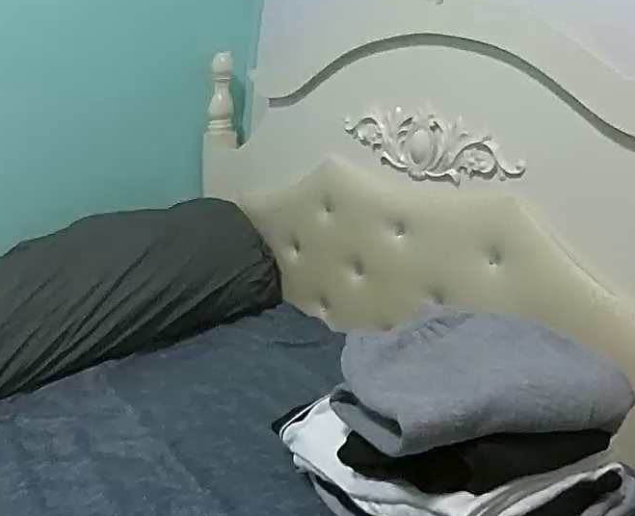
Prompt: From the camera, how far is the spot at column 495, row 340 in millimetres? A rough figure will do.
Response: 570 millimetres

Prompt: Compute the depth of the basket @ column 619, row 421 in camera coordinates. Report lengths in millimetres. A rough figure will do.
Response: This photo doesn't show any basket.

